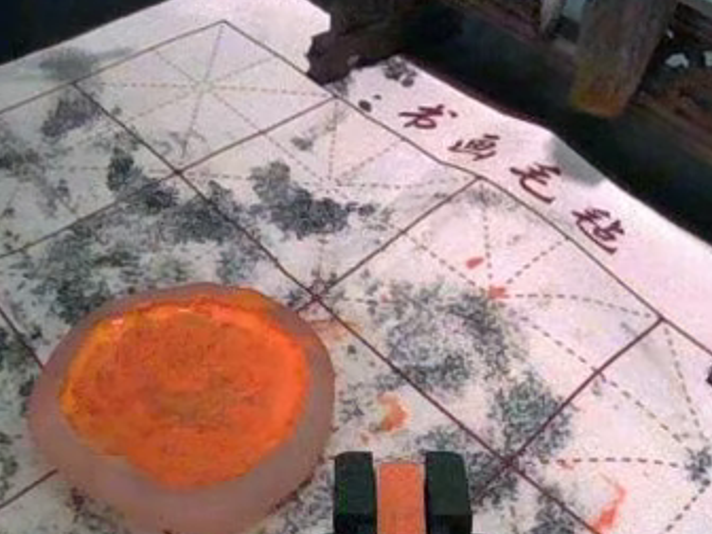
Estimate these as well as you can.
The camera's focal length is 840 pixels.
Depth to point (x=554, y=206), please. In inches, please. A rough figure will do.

~14in

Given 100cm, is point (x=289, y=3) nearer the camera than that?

yes

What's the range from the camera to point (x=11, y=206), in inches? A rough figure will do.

~14in

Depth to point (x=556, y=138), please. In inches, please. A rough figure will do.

~16in

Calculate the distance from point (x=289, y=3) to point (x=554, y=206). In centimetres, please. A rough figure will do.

~22cm

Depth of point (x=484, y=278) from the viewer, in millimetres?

~336mm

